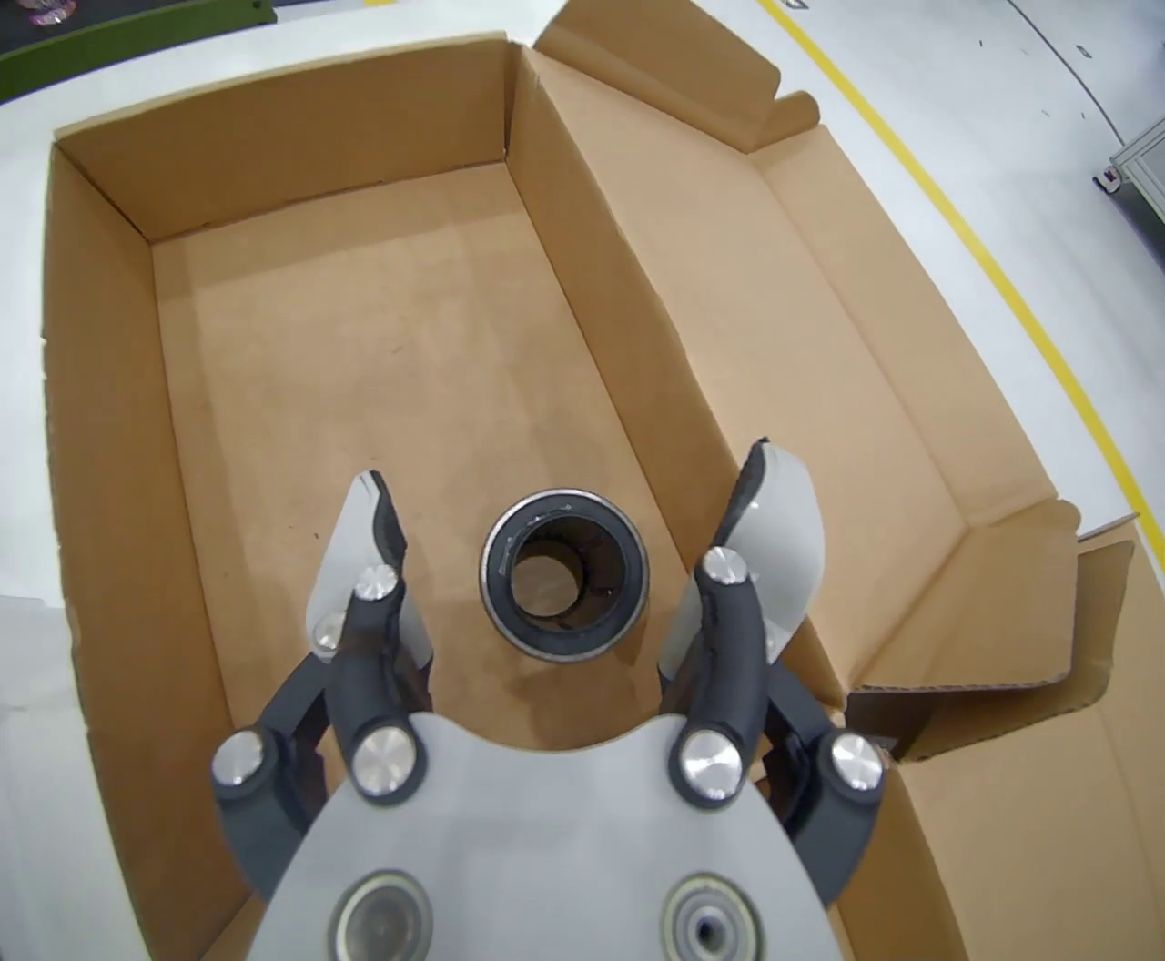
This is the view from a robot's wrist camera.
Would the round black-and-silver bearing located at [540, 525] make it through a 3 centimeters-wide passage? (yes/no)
No

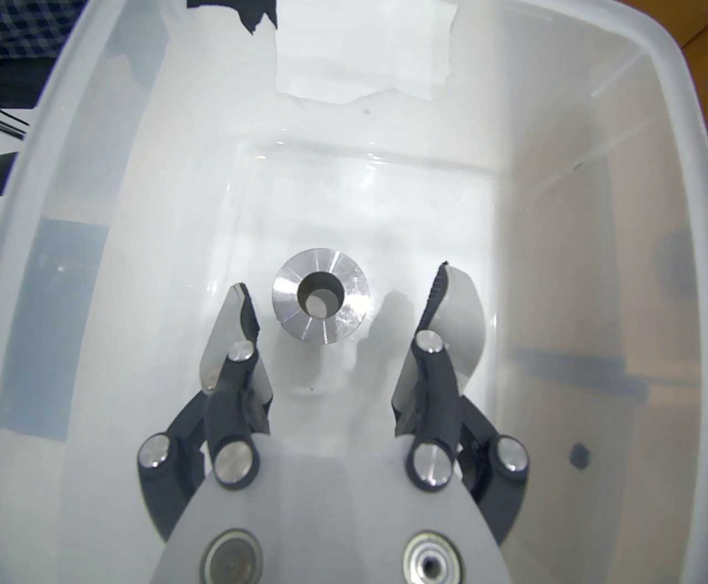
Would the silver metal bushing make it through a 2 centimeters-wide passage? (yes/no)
No

